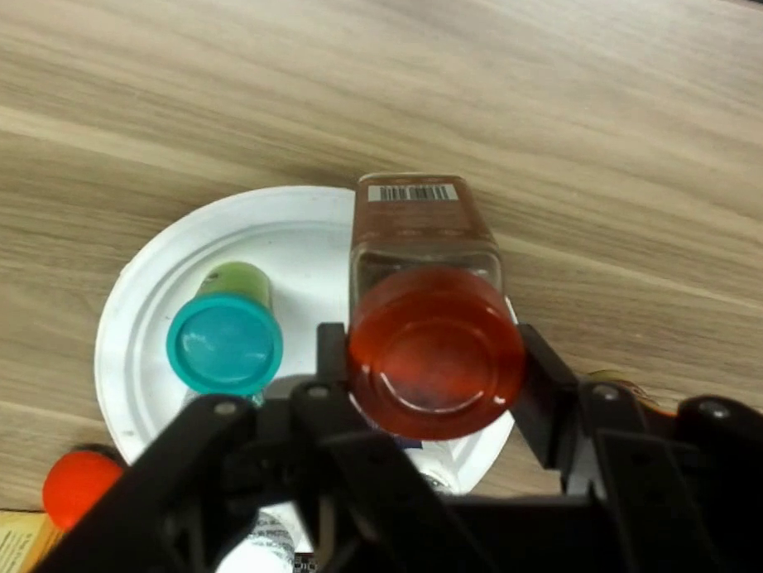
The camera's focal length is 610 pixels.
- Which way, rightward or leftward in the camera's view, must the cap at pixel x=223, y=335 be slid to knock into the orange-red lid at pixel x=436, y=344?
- rightward
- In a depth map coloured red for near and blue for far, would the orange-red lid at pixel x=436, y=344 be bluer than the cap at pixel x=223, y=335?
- no
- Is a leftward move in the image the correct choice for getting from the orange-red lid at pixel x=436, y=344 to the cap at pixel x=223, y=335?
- yes
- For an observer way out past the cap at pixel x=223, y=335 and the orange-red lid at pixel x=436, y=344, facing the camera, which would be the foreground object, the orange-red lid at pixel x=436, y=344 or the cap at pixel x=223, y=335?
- the cap
